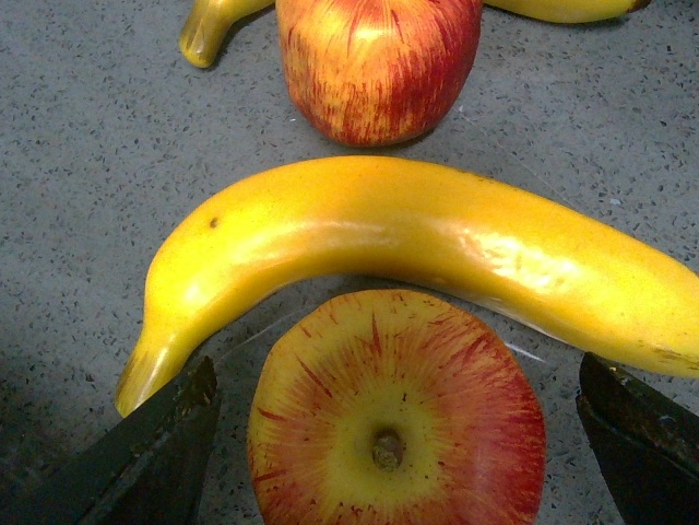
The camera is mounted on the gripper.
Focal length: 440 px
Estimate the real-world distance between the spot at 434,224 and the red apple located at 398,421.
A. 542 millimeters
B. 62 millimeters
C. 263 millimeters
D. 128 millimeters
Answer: B
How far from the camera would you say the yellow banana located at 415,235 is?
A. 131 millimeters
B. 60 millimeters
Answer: A
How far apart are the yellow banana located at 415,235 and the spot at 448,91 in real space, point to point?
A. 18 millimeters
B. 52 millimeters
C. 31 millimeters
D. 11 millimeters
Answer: B
